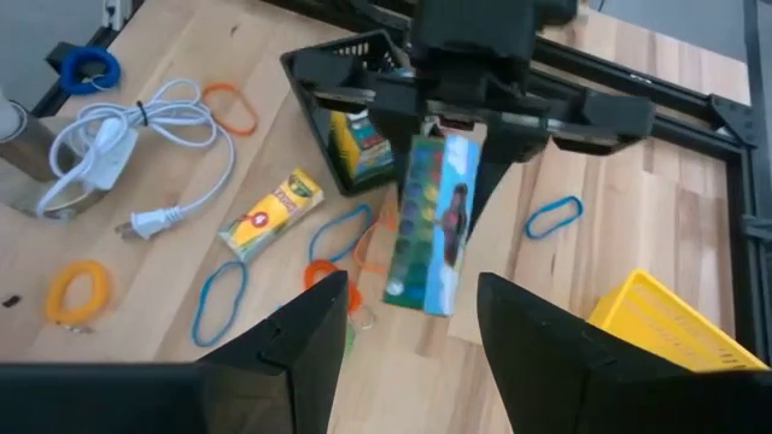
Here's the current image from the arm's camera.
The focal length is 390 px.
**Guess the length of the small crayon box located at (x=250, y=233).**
9.5 cm.

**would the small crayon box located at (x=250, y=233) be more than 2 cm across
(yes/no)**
Yes.

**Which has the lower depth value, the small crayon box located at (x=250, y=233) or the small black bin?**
The small crayon box.

